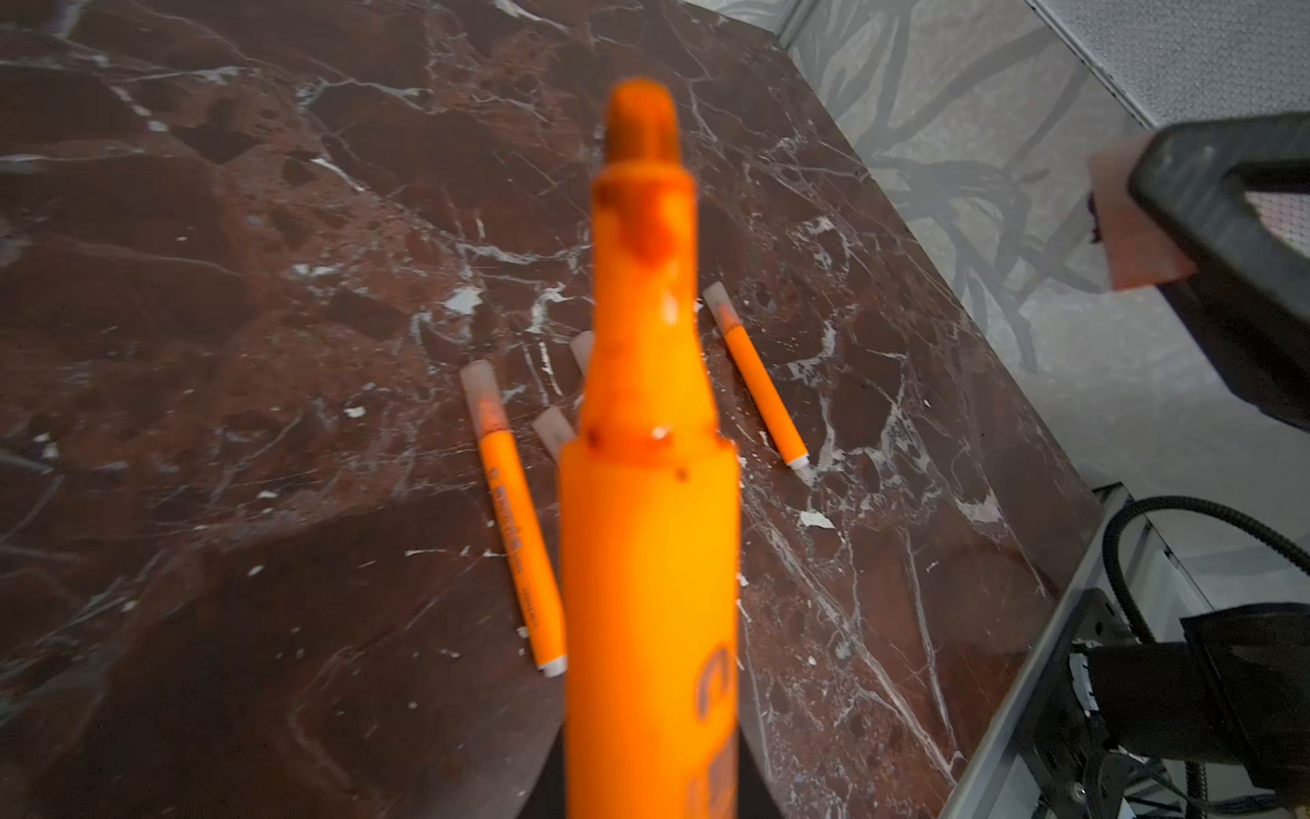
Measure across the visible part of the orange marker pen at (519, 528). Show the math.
Real span: about 13.5 cm
Edge pixels: (473, 362), (560, 673)
Span in the image = sqrt((560 - 473)^2 + (673 - 362)^2) = 323 px
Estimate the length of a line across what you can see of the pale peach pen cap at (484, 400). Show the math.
Real span: about 3.4 cm
Edge pixels: (473, 362), (493, 431)
Span in the image = sqrt((493 - 473)^2 + (431 - 362)^2) = 72 px
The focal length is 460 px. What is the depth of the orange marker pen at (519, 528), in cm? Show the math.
Depth = focal length * real span / span in the image = 460 * 13.5 / 323 = 19.2 cm
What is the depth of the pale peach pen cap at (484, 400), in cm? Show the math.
Depth = focal length * real span / span in the image = 460 * 3.4 / 72 = 21.7 cm
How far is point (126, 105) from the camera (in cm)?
21.0
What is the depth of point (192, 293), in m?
0.190
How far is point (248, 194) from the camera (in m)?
0.218
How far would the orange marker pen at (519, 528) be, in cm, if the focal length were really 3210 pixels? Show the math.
Depth = focal length * real span / span in the image = 3210 * 13.5 / 323 = 134.2 cm
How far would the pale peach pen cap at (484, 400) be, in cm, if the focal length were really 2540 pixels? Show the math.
Depth = focal length * real span / span in the image = 2540 * 3.4 / 72 = 119.9 cm
